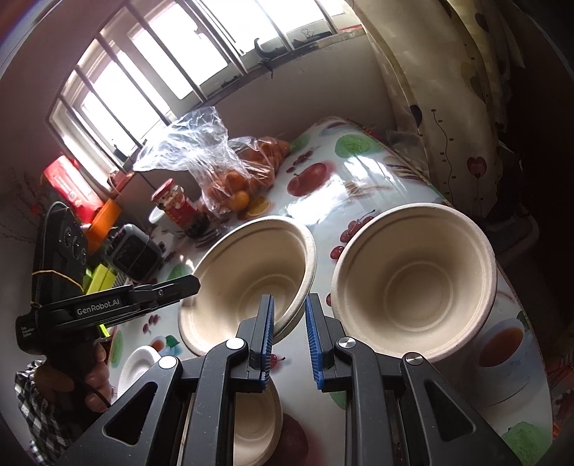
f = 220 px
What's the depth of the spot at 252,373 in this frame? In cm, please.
About 6.7 cm
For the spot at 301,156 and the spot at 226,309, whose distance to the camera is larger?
The spot at 301,156
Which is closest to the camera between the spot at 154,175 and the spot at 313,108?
The spot at 313,108
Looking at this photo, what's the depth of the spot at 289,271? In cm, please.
About 18.8 cm
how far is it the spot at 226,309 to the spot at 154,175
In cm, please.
About 67.5 cm
